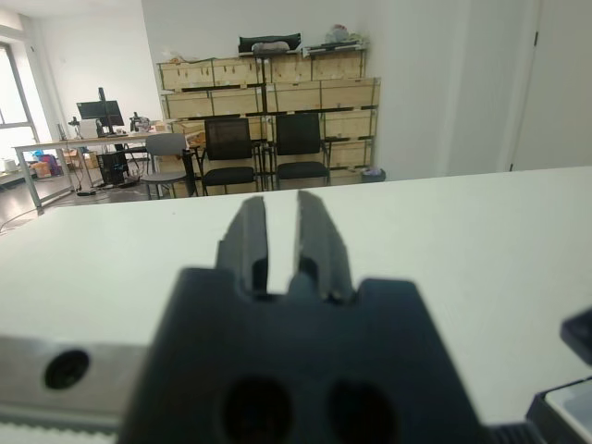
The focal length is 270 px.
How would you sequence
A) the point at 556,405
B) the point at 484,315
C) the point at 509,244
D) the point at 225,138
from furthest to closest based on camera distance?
the point at 225,138
the point at 509,244
the point at 484,315
the point at 556,405

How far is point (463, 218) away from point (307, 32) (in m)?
2.968

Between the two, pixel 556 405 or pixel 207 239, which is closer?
pixel 556 405

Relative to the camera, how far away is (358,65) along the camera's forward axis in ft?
8.733

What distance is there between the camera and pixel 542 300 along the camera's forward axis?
261mm

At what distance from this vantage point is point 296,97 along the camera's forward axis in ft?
8.560

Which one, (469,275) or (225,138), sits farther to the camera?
(225,138)

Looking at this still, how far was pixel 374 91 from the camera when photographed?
262.2 cm

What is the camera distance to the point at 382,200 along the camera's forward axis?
1.811ft

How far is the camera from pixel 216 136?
234.3 cm

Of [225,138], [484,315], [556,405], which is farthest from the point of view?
[225,138]

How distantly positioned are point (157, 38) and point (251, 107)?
3.877 feet

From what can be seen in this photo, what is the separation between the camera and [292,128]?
2.386m

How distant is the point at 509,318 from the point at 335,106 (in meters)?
2.714

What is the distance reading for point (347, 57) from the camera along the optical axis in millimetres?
2639

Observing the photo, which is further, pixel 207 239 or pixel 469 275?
pixel 207 239

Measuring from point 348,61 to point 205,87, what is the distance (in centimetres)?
139.6

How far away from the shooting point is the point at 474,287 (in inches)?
11.26

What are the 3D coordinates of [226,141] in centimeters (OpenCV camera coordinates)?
(-46.3, -70.4, 235.7)

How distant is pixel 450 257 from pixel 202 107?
2736mm

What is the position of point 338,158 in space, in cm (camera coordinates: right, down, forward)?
(59.0, -65.6, 276.2)

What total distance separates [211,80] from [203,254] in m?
2.653

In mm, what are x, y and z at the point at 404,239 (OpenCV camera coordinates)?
(180, 23, 393)
